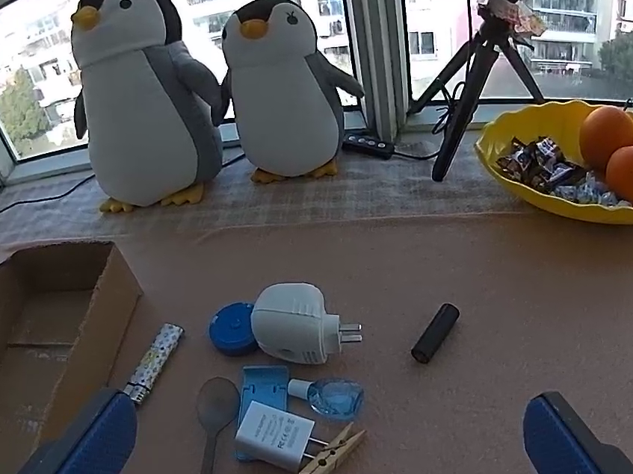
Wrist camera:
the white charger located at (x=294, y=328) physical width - 7 cm
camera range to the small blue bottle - 32 cm
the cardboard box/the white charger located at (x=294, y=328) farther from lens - the cardboard box
